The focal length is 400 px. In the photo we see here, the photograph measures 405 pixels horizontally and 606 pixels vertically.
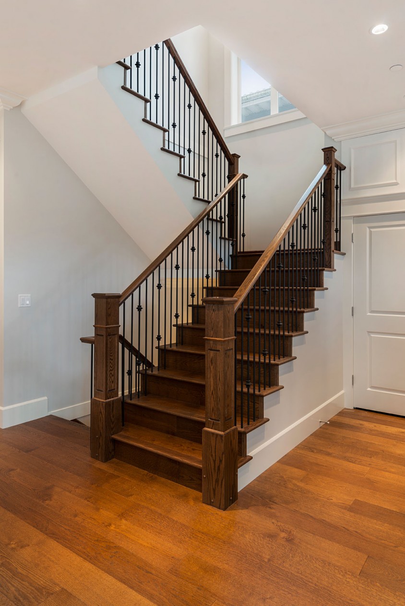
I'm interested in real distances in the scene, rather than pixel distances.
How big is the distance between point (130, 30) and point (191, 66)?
324 centimetres

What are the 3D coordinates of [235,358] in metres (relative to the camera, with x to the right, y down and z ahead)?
(0.19, 0.31, 2.26)

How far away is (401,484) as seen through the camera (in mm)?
2424

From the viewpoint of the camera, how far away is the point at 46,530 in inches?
75.9

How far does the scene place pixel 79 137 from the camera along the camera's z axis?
3.35 m

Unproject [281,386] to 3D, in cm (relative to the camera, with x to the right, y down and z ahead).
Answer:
(53, 56, 269)

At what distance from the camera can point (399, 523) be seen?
204 cm

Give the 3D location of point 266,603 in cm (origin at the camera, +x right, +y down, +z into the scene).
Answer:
(24, 112, 150)

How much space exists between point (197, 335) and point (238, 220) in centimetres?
169

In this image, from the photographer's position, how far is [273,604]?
4.92ft

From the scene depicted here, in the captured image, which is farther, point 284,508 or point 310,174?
point 310,174

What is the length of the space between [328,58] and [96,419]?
9.41ft

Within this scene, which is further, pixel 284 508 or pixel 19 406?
pixel 19 406

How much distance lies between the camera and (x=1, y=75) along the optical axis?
2926mm

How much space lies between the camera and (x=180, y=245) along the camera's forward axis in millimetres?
4273

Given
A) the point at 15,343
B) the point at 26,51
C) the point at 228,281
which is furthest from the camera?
the point at 228,281

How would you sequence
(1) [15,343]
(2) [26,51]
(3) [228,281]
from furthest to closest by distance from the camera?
(3) [228,281]
(1) [15,343]
(2) [26,51]

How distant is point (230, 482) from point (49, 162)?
3.00 metres

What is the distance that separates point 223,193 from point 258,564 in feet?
9.67

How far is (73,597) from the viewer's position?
1525mm

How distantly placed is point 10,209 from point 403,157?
3.35m

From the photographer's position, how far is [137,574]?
1648 mm

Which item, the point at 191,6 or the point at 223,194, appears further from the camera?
the point at 223,194
